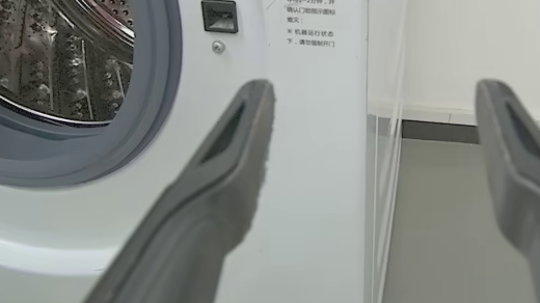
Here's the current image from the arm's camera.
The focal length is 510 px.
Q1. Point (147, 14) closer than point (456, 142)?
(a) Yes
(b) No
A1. (a) Yes

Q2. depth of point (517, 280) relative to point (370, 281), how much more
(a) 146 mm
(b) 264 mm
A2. (b) 264 mm

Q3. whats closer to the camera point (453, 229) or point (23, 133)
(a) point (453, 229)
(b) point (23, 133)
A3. (b) point (23, 133)

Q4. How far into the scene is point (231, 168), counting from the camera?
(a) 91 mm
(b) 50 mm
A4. (a) 91 mm

